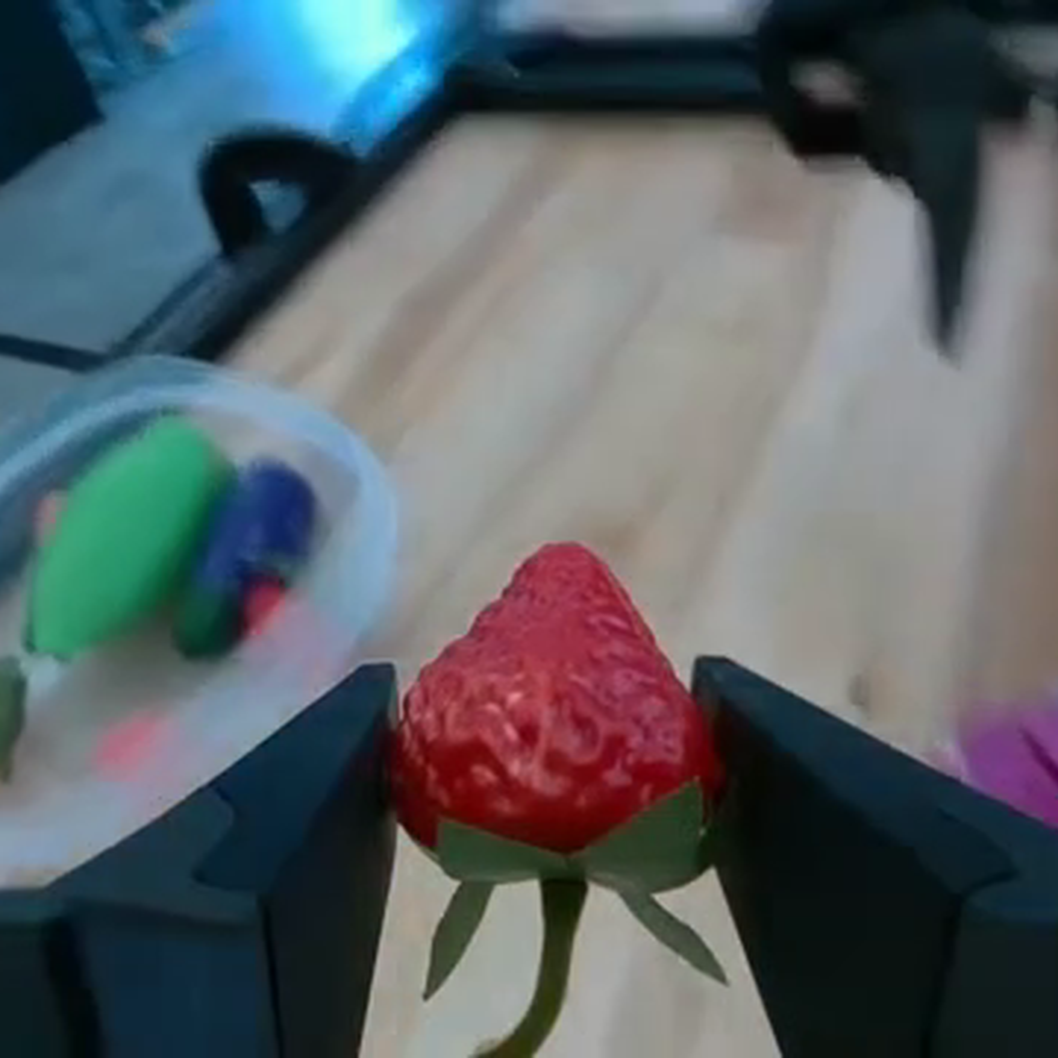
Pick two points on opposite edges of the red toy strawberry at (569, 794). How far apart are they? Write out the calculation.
Physical span ~ 3.0 cm
Edge pixels: (404, 823), (722, 768)
Span in pixels = sqrt((722 - 404)**2 + (823 - 768)**2) = 323 px
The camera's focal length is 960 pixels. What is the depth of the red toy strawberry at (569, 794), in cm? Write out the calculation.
Distance = focal length * physical span / span in pixels = 960 * 3.0 / 323 = 8.9 cm
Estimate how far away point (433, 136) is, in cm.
55.6
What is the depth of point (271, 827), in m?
0.067
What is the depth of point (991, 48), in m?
0.226
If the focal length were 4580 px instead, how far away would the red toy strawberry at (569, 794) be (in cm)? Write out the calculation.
Distance = focal length * physical span / span in pixels = 4580 * 3.0 / 323 = 42.5 cm
